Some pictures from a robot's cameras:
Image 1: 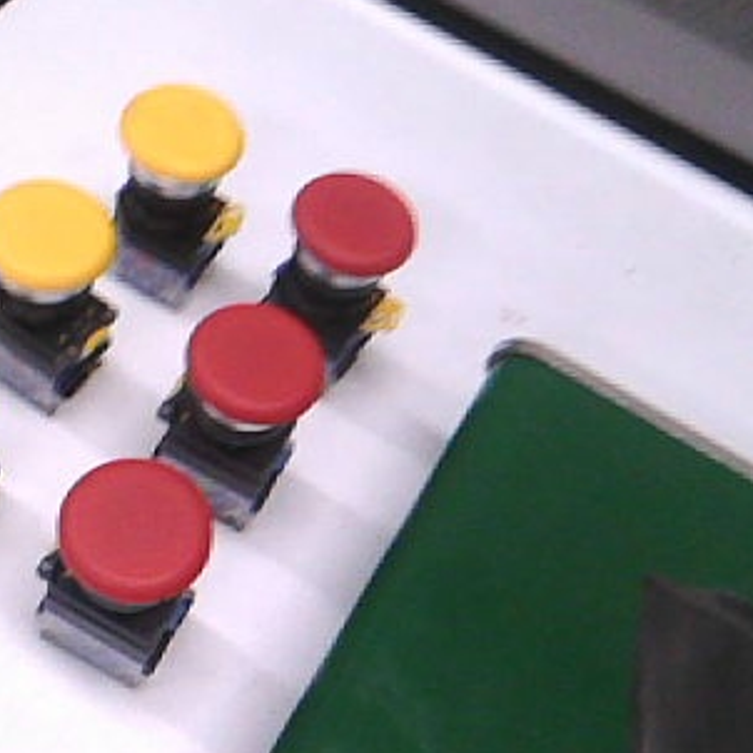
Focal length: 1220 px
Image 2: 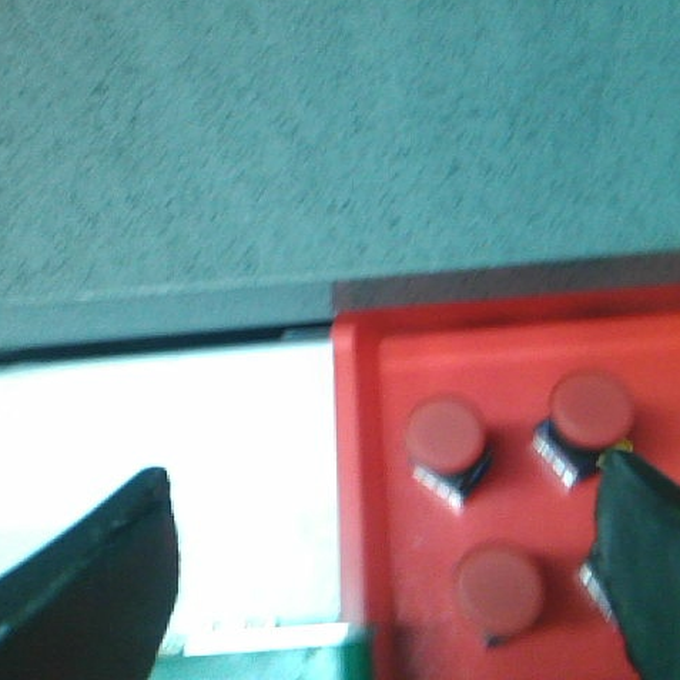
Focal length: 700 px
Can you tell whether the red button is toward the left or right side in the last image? right
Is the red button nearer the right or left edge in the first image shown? left
